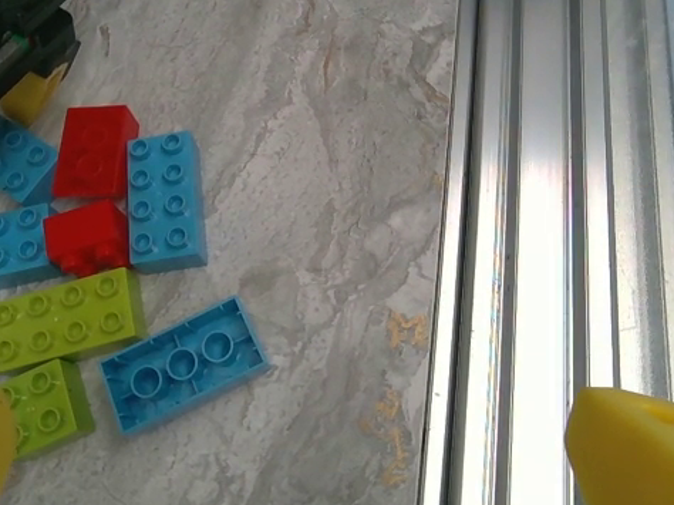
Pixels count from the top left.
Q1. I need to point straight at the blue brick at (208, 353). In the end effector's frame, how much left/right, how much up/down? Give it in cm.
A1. left 3.2 / down 8.0

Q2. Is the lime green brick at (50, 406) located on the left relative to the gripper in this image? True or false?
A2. true

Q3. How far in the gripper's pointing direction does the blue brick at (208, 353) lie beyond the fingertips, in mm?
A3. 113

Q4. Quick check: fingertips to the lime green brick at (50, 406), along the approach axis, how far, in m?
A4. 0.103

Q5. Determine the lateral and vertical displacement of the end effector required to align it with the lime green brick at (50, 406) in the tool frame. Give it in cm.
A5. left 9.8 / down 10.0

